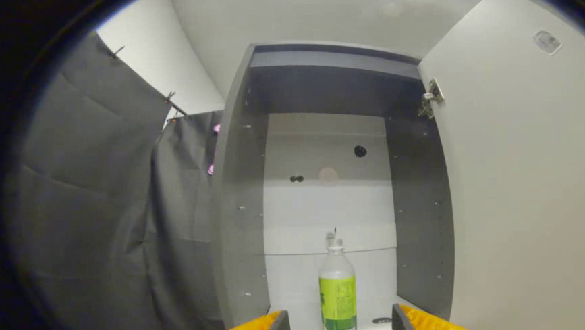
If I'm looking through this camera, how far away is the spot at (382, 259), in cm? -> 52 centimeters.
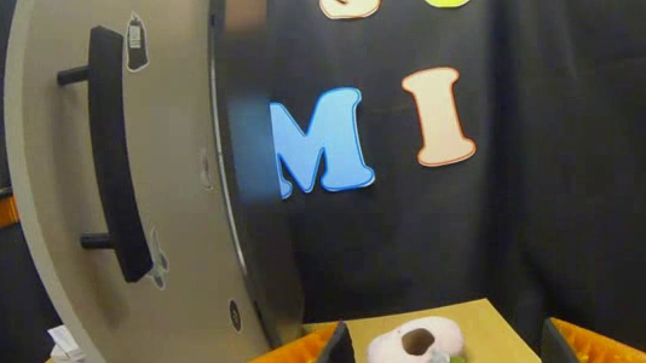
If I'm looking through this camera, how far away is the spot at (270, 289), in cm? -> 56 centimeters.
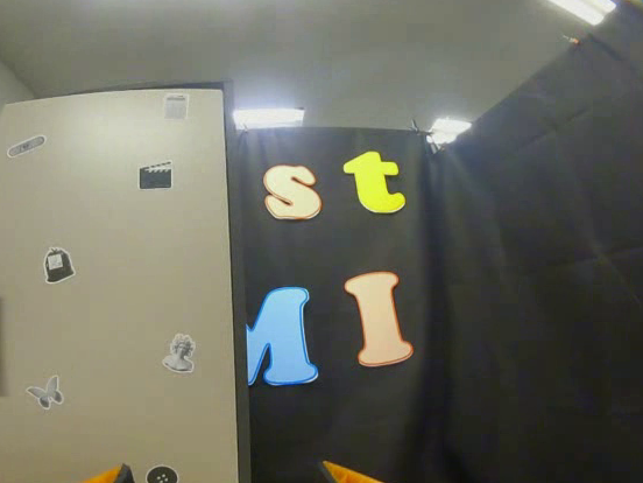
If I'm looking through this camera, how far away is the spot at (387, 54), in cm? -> 225 centimeters.
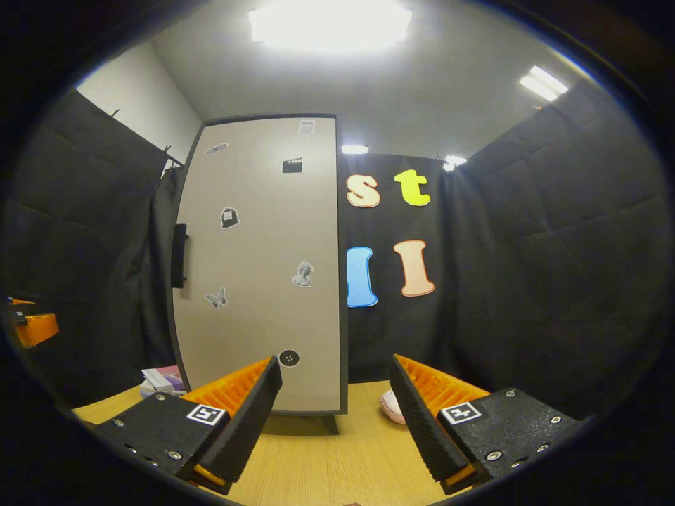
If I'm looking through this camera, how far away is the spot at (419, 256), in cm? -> 109 centimeters.
